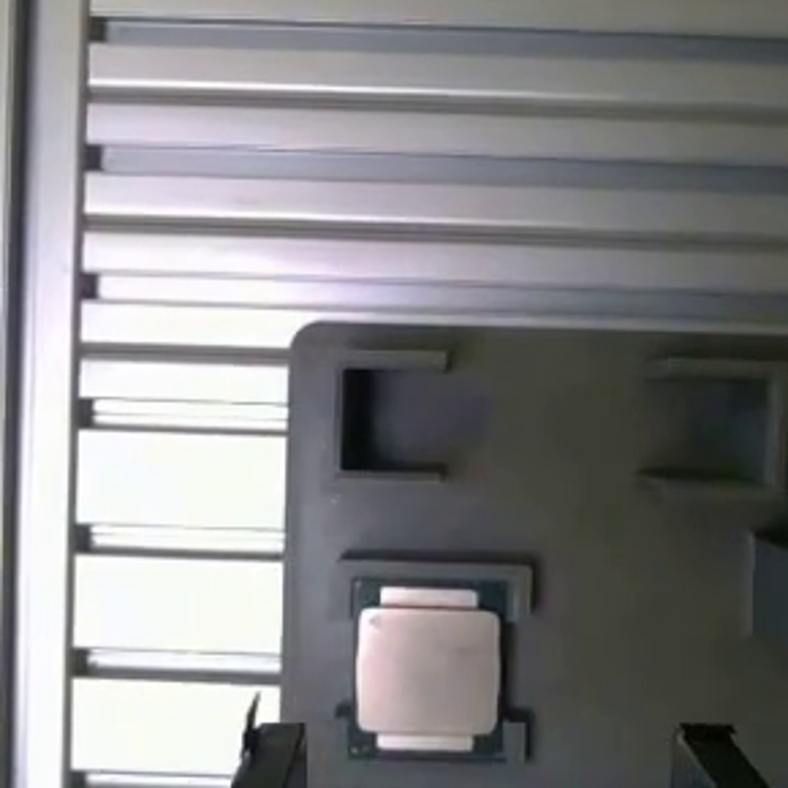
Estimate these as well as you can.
Prompt: Along the viewing direction, how far away is the cpu? No need to be exact. Tell me briefly.
Response: Estimated at 316 millimetres.

Prompt: How wide is the cpu, so I know how far to open the claw? No need to be exact. Tell me briefly.
Response: Close to 42 millimetres.

